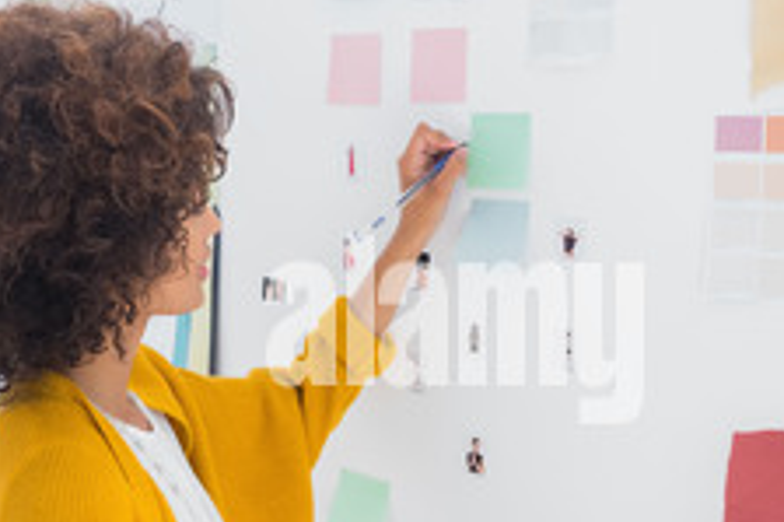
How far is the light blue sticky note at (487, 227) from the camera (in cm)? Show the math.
Endpoints: (457, 235), (528, 235)
Real size ≈ 6.2 cm
Size in pixels = 528 - 457 = 71 px
Focal length ≈ 1320 px
Distance = focal length × real size / size in pixels = 1320 × 6.2 / 71 = 115.3 cm
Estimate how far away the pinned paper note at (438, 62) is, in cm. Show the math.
Endpoints: (438, 28), (438, 105)
Real size ≈ 6.9 cm
Size in pixels = 105 - 28 = 77 px
Distance = focal length × real size / size in pixels = 1320 × 6.9 / 77 = 118.3 cm
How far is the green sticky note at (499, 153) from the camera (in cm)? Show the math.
Endpoints: (499, 112), (499, 192)
Real size ≈ 7.0 cm
Size in pixels = 192 - 112 = 80 px
Distance = focal length × real size / size in pixels = 1320 × 7.0 / 80 = 115.5 cm
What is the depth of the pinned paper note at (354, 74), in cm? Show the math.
Endpoints: (354, 33), (354, 106)
Real size ≈ 6.9 cm
Size in pixels = 106 - 33 = 73 px
Distance = focal length × real size / size in pixels = 1320 × 6.9 / 73 = 124.8 cm
